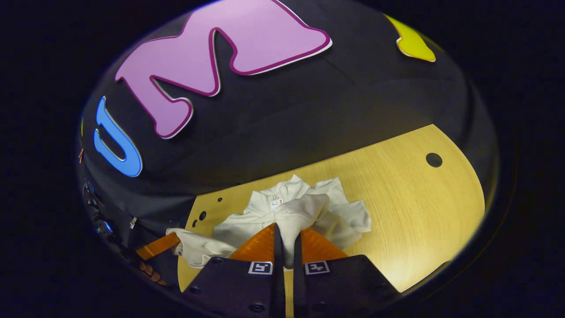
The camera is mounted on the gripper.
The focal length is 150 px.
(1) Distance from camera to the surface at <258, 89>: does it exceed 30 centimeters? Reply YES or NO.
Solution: NO.
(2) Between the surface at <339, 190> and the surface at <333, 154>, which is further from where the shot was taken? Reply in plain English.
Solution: It's the surface at <333, 154>.
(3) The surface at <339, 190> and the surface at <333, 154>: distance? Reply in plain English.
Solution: Around 13.8 centimeters.
